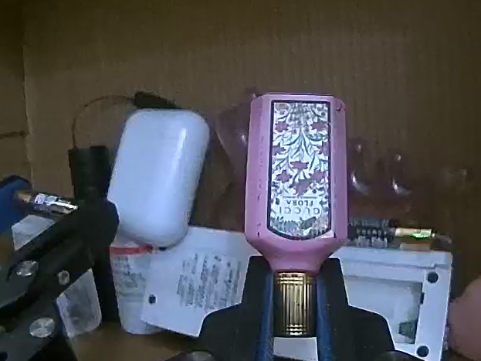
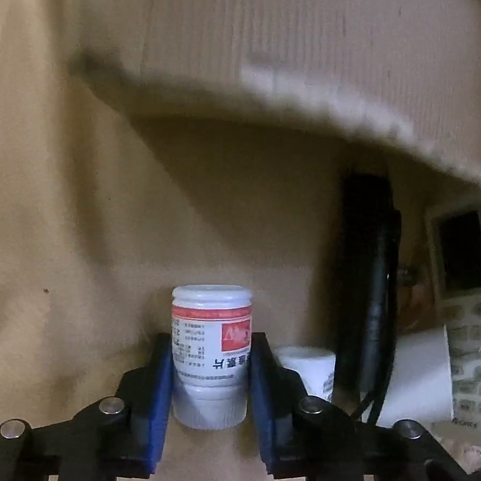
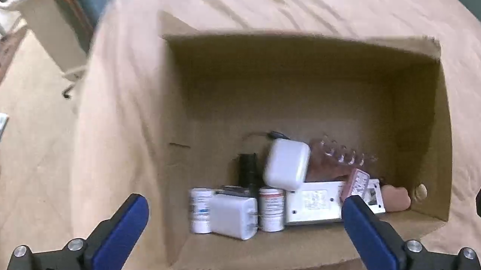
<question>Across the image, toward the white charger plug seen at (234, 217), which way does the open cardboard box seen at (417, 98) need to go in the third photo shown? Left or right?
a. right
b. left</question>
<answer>b.</answer>
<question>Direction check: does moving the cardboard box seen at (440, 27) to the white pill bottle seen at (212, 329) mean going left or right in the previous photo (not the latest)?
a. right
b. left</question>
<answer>b.</answer>
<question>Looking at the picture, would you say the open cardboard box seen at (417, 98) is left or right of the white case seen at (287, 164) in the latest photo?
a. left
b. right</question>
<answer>b.</answer>
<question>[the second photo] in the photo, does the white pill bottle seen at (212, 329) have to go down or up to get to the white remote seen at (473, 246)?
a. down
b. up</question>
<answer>b.</answer>
